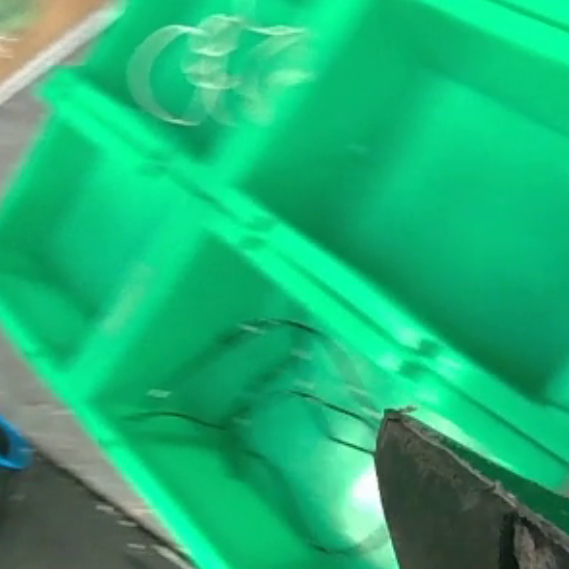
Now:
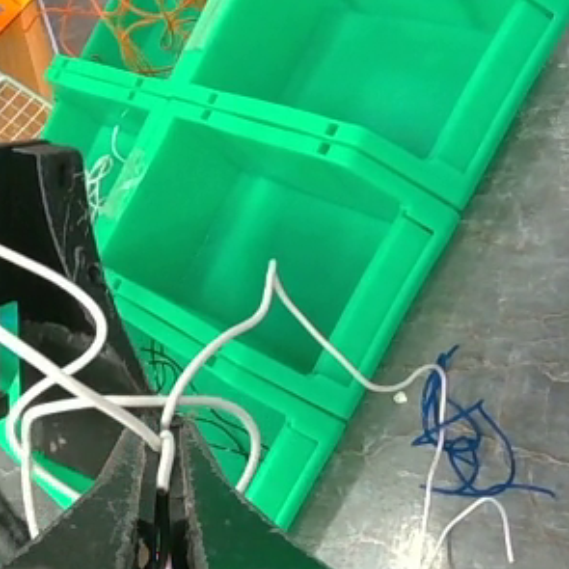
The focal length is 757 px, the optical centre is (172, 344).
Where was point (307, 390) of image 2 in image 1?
[537, 428]
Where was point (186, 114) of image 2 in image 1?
out of view
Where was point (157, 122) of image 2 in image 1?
out of view
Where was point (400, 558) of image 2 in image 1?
out of view
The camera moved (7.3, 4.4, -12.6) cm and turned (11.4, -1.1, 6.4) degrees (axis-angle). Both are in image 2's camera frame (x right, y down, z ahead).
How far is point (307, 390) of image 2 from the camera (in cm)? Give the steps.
Match in image 1: (537, 428)
Lens distortion: small
With the camera's turn undone = (537, 428) rotated by (-11.4, 1.1, -6.4) degrees = (586, 542)
Parallax in x = 586 - 307 = 279 px
Pixels from centre = 586 - 172 = 414 px
Depth = (focal length * move right - pixels from centre * move ahead) / parallax = (757 * 7.3 - 414 * (-12.6)) / 279 = (5526.1 - (-5216.4)) / 279 = 10742.5 / 279 = 38.5 cm
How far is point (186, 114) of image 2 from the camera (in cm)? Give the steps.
Match in image 1: out of view, so can't triangulate
Estimated depth ≈ 44.5 cm
